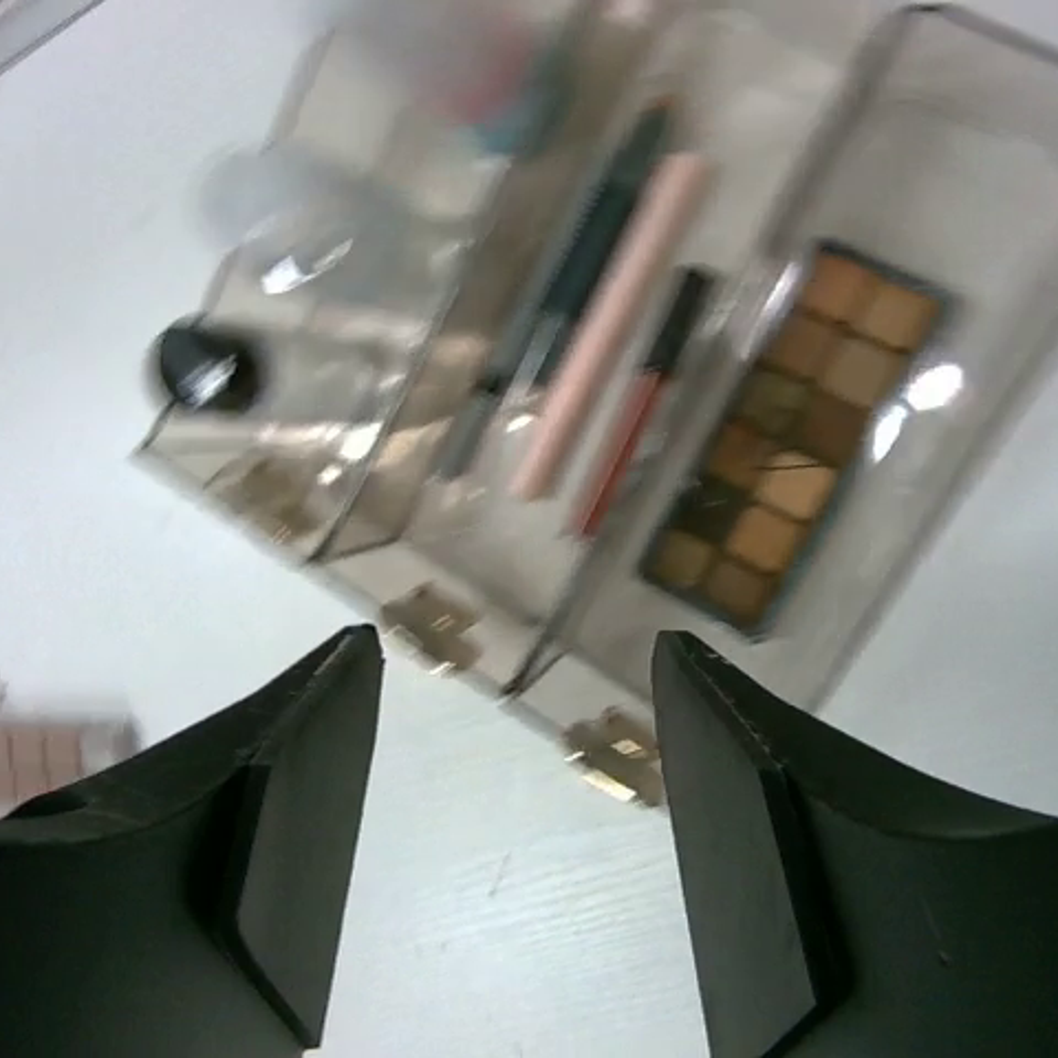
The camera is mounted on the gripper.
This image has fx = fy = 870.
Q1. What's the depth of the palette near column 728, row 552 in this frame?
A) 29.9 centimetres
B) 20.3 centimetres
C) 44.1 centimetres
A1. A

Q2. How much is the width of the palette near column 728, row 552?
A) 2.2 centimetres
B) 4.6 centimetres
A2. B

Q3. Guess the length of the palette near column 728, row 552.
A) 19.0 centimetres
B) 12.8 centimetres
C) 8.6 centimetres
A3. B

